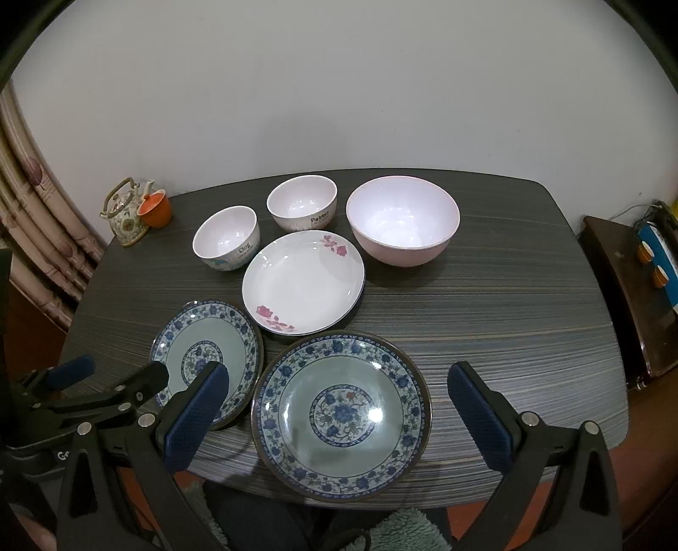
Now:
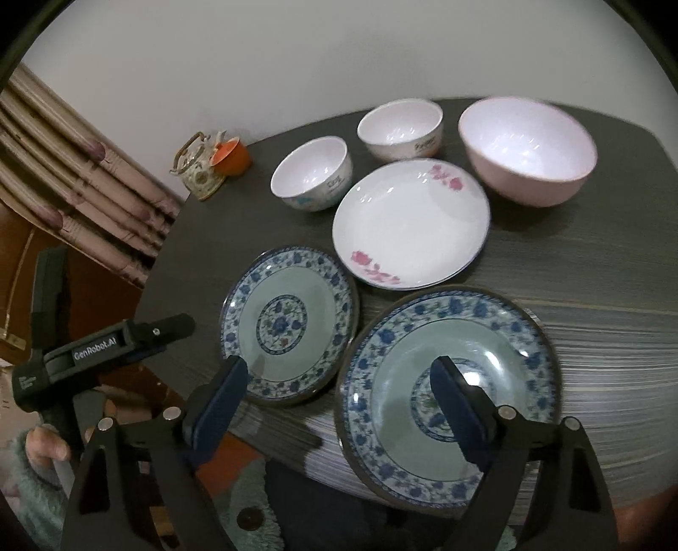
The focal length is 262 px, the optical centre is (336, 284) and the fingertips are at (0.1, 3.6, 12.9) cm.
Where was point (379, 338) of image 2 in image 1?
[280, 372]
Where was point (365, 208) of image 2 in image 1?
[268, 271]
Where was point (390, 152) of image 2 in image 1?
[290, 224]
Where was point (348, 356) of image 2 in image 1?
[258, 387]
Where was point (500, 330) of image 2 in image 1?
[373, 361]
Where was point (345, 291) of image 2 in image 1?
[252, 337]
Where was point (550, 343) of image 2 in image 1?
[416, 368]
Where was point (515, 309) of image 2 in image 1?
[384, 345]
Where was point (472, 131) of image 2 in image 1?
[357, 208]
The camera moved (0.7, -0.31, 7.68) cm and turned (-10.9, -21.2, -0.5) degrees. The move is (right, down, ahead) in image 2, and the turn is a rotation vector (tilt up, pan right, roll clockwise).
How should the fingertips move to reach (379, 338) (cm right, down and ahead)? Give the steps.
Match in image 1: (280, 372)
Lens distortion: too large to triangulate
Depth ≈ 22.9 cm
Right of the camera ≈ 3.9 cm
Down from the camera ≈ 4.9 cm
From the fingertips = (right, down, depth) - fingertips = (3.9, 4.9, 22.9) - (0.1, 3.6, 12.9) = (3.8, 1.3, 10.0) cm
Between the fingers? no
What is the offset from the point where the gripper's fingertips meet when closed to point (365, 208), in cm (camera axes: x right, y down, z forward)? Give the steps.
Match in image 1: (268, 271)
Lens distortion: too large to triangulate
Depth ≈ 30.1 cm
Right of the camera ≈ 3.5 cm
Down from the camera ≈ -9.0 cm
From the fingertips = (right, down, depth) - fingertips = (3.5, -9.0, 30.1) - (0.1, 3.6, 12.9) = (3.4, -12.6, 17.2) cm
Between the fingers? no
